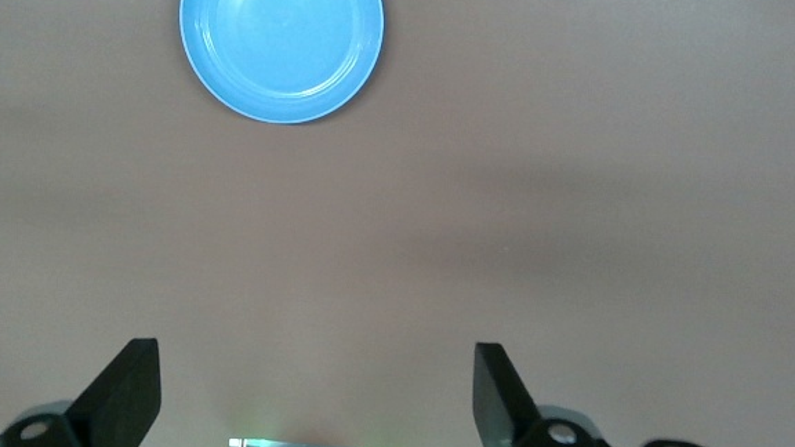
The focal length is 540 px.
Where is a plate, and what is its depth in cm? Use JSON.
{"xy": [280, 11], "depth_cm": 53.6}
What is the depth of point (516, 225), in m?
0.61
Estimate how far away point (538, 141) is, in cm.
58.2
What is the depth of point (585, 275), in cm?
62.4
